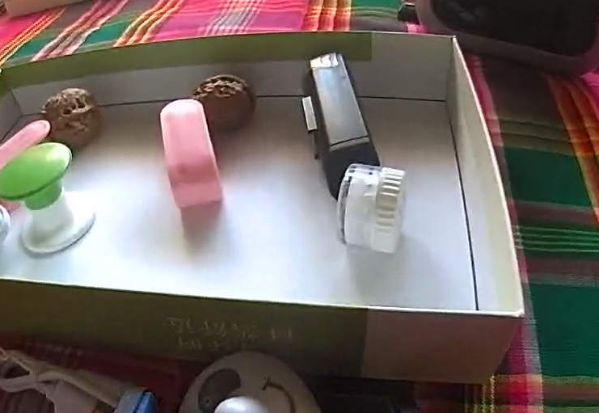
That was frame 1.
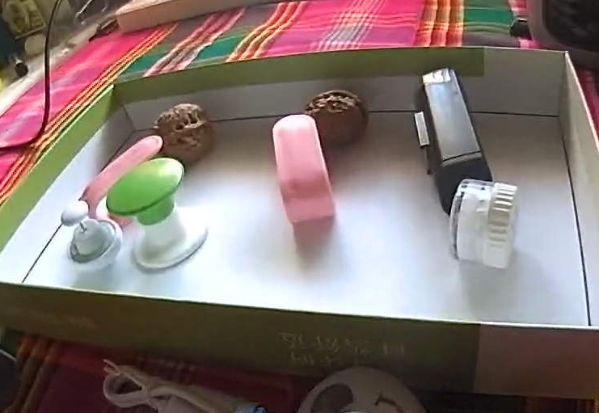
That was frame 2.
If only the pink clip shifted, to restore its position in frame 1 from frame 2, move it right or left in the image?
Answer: left
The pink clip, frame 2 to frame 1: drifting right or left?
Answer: left
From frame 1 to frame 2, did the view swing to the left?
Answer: yes
